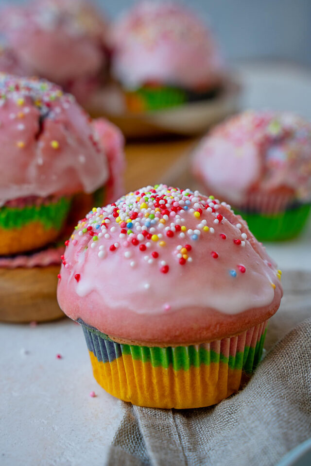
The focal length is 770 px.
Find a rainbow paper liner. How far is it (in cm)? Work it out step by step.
Location: (175, 369)
Endpoints: (94, 372), (258, 362)
Size in the image = √((258 − 94)² + (372 − 362)²) = 164 px
True size ≈ 5.6 cm
Distance = focal length × true size ÷ size in the image = 770 × 5.6 ÷ 164 = 26.3 cm
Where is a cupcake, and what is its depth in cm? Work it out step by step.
Location: (170, 297)
Endpoints: (117, 200), (224, 396)
Size in the image = √((224 − 117)² + (396 − 200)²) = 223 px
True size ≈ 7.4 cm
Distance = focal length × true size ÷ size in the image = 770 × 7.4 ÷ 223 = 25.6 cm
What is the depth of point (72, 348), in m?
0.31
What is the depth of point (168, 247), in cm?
25.2
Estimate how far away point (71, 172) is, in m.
0.32
